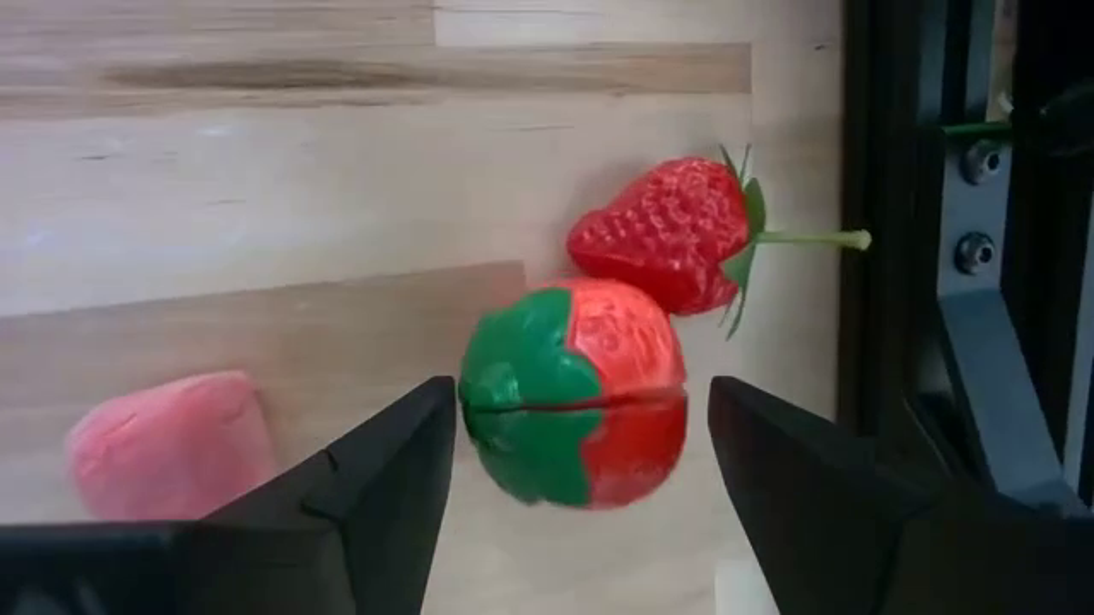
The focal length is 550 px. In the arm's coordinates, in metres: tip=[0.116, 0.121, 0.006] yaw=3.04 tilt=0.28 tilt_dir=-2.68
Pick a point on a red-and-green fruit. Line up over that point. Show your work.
Red-and-green fruit: at (573, 419)
Where the gripper would land: (596, 399)
Gap right in the image ≈ -0.010 m
Gap up in the image ≈ 0.004 m
Image right, in the arm's axes = (cos(yaw), sin(yaw)) = (cos(3.04), sin(3.04)) = (-0.995, 0.101)
Image up, in the arm's axes = (-sin(yaw), cos(yaw)) = (-0.101, -0.995)
Move = gap right * image right + gap up * image up = -0.010 * (-0.995, 0.101) + 0.004 * (-0.101, -0.995) = (0.010, -0.005) m
Target = tip + move = (0.116, 0.121) + (0.010, -0.005) = (0.126, 0.116) m
Distance to move = sqrt(0.010^2 + (-0.005)^2) = 0.011 m
Lined up before moving (within 0.02 m)? 0.011 < 0.02, so yes
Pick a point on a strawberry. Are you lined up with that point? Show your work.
Strawberry: at (667, 240)
Where the gripper would land: (596, 399)
Gap right in the image ≈ 0.012 m
Gap up in the image ≈ 0.031 m
Image right, in the arm's axes = (cos(yaw), sin(yaw)) = (cos(3.04), sin(3.04)) = (-0.995, 0.101)
Image up, in the arm's axes = (-sin(yaw), cos(yaw)) = (-0.101, -0.995)
Move = gap right * image right + gap up * image up = 0.012 * (-0.995, 0.101) + 0.031 * (-0.101, -0.995) = (-0.015, -0.030) m
Target = tip + move = (0.116, 0.121) + (-0.015, -0.030) = (0.101, 0.091) m
Distance to move = sqrt((-0.015)^2 + (-0.030)^2) = 0.034 m
Lined up (within 0.02 m)? 0.034 >= 0.02, so no
